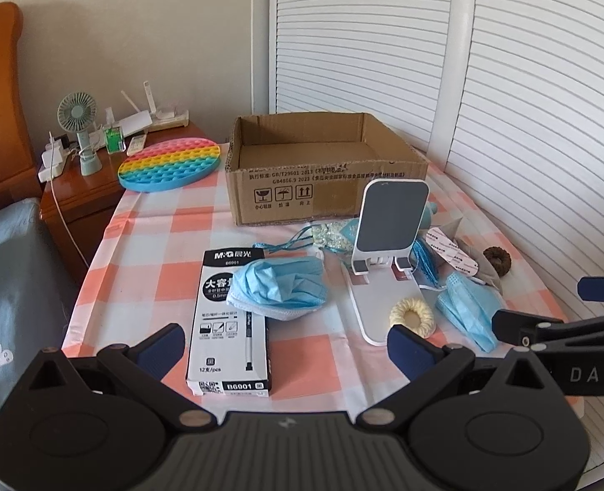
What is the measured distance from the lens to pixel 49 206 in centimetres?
52.3

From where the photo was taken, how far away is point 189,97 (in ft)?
3.13

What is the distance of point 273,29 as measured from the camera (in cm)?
91.7

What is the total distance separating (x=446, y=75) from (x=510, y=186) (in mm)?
235

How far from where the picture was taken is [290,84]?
3.188ft

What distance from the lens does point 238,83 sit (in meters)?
1.03

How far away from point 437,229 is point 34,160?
3.075ft

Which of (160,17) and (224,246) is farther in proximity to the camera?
(160,17)

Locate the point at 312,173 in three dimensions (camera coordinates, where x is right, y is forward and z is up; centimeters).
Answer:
(1.3, 35.1, 8.3)

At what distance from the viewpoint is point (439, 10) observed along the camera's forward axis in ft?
1.45

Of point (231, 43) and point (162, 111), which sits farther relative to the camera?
point (231, 43)

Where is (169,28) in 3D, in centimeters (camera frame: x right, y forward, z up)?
(-42.1, 76.5, 71.4)

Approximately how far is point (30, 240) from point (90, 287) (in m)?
0.39

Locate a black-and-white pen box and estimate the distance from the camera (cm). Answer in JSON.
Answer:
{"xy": [229, 327], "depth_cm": 24.6}

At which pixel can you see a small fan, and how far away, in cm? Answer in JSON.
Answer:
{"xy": [77, 131], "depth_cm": 56.3}

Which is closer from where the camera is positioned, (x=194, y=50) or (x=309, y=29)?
(x=309, y=29)

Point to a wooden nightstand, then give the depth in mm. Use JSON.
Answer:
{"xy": [77, 190], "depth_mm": 568}

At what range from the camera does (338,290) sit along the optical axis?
0.31m

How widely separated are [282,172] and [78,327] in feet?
0.92

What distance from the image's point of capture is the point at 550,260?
42.0 cm

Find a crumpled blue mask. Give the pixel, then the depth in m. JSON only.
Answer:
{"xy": [279, 288], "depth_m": 0.244}

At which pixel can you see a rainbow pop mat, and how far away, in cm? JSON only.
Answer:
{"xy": [169, 169], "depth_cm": 48.4}
